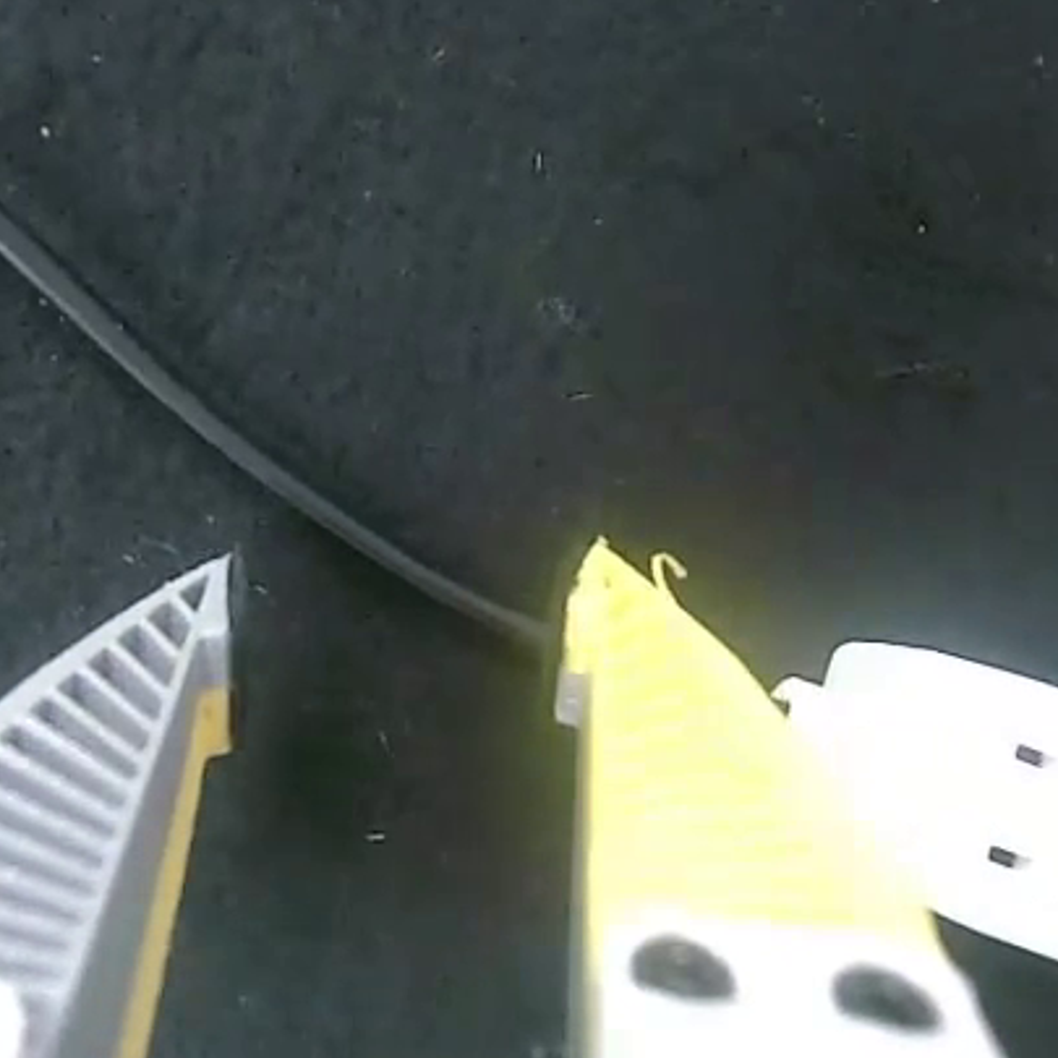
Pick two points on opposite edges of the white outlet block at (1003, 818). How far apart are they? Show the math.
Physical span ~ 2.9 cm
Opposite edges: (965, 927), (1051, 685)
Span in pixels = sqrt((1051 - 965)**2 + (927 - 685)**2) = 257 px
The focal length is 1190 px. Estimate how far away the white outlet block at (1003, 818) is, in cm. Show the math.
Distance from the camera = focal length * physical span / span in pixels = 1190 * 2.9 / 257 = 13.4 cm
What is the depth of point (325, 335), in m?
0.147
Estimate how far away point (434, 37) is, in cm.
15.3
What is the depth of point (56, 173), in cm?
14.5
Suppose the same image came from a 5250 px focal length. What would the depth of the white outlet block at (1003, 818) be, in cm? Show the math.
Distance from the camera = focal length * physical span / span in pixels = 5250 * 2.9 / 257 = 59.2 cm
